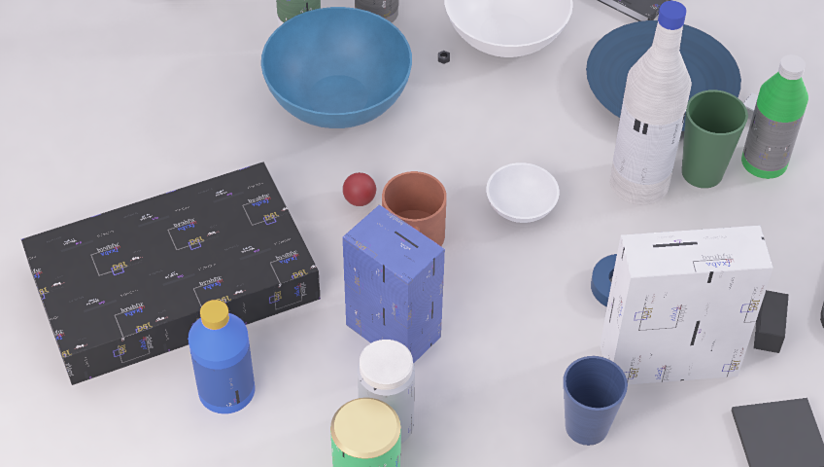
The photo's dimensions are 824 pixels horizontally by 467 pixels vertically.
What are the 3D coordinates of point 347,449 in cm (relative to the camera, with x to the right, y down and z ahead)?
(-6.7, 22.5, 158.2)

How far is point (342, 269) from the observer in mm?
1862

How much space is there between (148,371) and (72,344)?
0.320 ft

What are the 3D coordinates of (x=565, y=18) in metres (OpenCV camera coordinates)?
(0.209, -0.292, 2.073)

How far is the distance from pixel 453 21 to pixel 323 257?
394mm

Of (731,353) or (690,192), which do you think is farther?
(690,192)

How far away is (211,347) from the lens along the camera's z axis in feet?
5.393

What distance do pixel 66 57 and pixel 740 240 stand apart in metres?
0.974

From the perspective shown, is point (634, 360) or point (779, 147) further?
point (779, 147)

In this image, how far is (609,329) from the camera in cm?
172.9

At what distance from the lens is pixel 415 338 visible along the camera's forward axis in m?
1.739

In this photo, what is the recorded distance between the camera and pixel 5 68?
2068 millimetres

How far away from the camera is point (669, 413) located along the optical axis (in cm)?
174.0

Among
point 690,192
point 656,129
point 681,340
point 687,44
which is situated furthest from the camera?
point 687,44

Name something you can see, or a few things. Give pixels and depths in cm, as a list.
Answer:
- bottle (222, 359): 164.9 cm
- bowl (336, 66): 206.6 cm

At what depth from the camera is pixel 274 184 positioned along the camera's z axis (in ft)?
6.133

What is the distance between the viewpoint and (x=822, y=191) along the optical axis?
194.8 cm

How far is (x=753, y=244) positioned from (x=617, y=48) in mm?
539
